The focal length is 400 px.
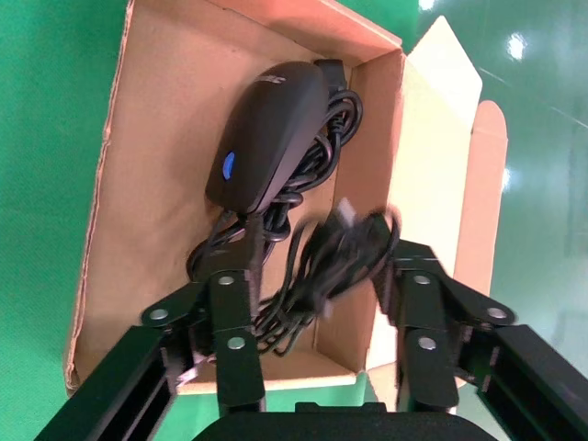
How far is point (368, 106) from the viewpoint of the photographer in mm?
308

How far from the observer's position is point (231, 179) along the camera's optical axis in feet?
0.78

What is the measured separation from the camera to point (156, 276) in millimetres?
244

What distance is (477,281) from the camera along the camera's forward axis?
0.42 meters

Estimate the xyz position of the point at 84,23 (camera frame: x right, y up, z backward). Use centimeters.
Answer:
(-11.5, 10.8, -22.0)

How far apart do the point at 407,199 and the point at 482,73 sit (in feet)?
0.59

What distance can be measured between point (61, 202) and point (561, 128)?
0.58 meters

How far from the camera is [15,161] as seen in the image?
20.4 centimetres

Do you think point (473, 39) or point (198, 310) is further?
point (473, 39)

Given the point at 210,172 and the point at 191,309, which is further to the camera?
the point at 210,172

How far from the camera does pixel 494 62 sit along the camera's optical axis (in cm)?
43.7

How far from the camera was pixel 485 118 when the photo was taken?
16.98 inches

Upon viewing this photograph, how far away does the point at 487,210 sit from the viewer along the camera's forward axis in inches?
17.13

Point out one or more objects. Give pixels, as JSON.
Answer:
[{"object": "power cord", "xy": [333, 266]}]

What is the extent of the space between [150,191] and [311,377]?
154 mm

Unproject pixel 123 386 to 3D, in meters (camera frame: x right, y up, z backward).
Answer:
(-0.035, -0.034, -0.082)

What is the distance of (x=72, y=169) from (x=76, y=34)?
0.242 feet

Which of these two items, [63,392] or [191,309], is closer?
[191,309]
